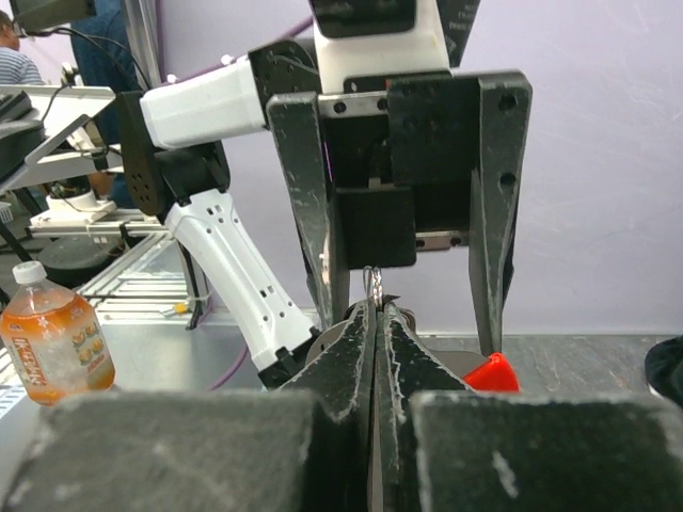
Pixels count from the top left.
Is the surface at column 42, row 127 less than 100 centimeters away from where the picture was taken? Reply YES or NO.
YES.
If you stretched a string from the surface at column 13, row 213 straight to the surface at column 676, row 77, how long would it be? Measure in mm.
3055 millimeters.
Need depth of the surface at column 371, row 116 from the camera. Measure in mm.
214 millimeters.
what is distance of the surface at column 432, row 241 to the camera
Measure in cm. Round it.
25 centimeters.
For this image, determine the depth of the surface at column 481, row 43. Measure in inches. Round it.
25 inches.
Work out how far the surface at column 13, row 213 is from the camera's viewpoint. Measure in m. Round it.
2.67 meters.
